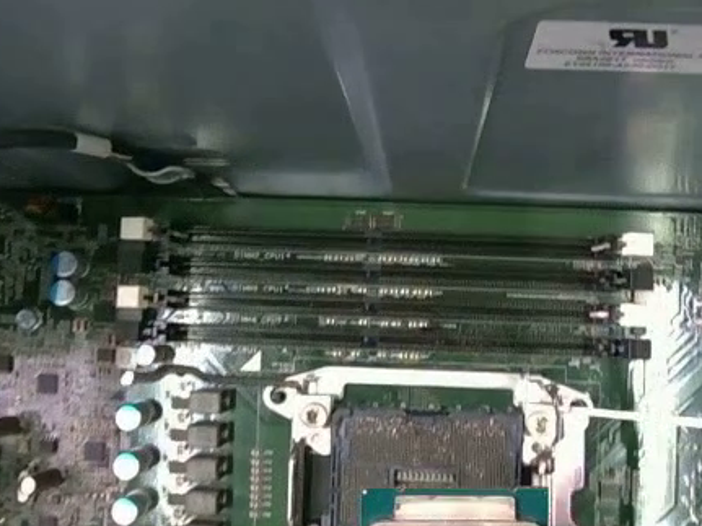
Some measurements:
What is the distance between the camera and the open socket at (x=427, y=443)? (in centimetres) 19.5 cm
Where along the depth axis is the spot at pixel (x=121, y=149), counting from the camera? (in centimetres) 17.5 cm
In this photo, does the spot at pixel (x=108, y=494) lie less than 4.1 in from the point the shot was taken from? no
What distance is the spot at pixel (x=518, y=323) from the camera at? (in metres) 0.197 m
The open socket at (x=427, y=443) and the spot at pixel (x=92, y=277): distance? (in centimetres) 11.9 cm
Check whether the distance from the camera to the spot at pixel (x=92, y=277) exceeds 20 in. no
